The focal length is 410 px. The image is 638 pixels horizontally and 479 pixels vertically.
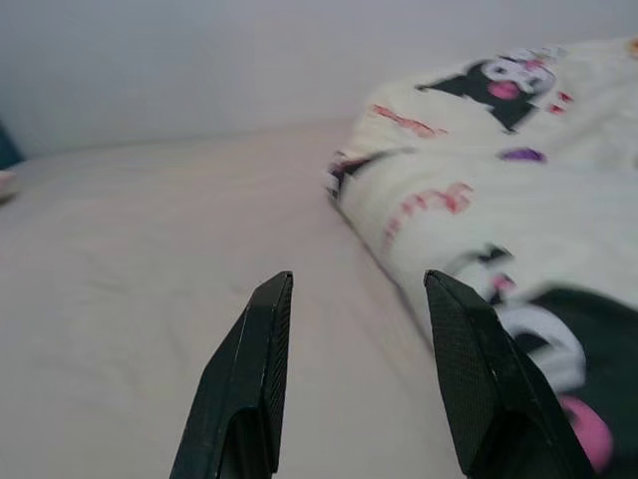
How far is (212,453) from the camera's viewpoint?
60 mm

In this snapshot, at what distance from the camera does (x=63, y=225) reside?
2.684ft

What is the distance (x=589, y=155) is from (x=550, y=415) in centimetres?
52.9

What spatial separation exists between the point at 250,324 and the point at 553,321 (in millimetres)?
195

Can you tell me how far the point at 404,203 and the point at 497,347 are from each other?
324mm

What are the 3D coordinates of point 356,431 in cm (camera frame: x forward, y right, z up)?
(30.1, 2.8, -14.7)

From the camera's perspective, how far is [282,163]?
81.7cm

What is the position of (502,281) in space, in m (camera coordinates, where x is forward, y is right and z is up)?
(0.252, 0.114, -0.030)

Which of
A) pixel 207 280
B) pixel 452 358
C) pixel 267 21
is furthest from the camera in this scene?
pixel 267 21

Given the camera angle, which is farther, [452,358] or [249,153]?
[249,153]

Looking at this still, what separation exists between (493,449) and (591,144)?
0.56 meters

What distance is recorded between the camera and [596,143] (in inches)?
20.03

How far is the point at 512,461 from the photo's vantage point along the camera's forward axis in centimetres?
6.9

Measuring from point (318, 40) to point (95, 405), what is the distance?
783 millimetres

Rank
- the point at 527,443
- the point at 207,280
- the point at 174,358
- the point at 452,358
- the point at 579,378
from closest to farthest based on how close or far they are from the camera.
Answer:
the point at 527,443
the point at 452,358
the point at 579,378
the point at 174,358
the point at 207,280

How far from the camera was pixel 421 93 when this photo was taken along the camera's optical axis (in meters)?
0.72

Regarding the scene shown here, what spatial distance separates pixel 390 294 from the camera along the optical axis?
1.379 ft

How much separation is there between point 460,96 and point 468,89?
2.2cm

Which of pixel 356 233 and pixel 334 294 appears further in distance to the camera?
pixel 356 233

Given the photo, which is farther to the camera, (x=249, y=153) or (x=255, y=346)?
(x=249, y=153)

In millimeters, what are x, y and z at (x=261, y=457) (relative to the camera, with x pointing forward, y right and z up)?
(72, -10, -40)

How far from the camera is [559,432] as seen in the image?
0.206 feet

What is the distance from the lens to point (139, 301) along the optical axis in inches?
20.68
